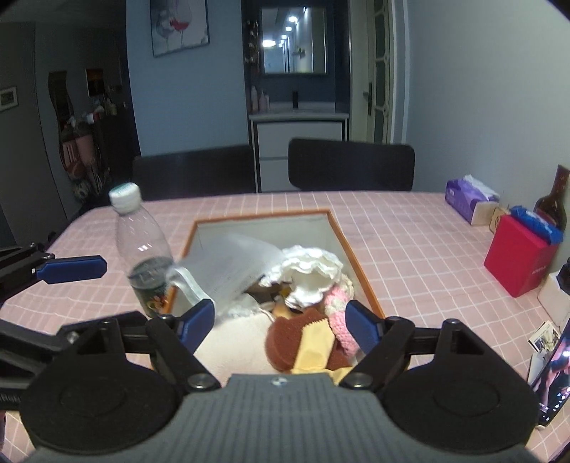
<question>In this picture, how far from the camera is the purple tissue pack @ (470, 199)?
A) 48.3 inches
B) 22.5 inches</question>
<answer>B</answer>
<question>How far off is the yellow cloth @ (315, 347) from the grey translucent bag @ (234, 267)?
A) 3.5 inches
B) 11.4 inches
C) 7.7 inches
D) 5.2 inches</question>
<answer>D</answer>
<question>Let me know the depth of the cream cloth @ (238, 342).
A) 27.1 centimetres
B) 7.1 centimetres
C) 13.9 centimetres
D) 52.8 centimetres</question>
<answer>A</answer>
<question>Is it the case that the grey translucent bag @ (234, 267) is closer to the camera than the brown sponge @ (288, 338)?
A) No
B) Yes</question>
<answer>A</answer>
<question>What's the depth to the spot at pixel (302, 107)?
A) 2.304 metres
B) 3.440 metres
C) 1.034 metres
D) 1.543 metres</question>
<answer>A</answer>
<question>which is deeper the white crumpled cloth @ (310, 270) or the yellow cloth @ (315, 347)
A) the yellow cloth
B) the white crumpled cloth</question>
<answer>B</answer>
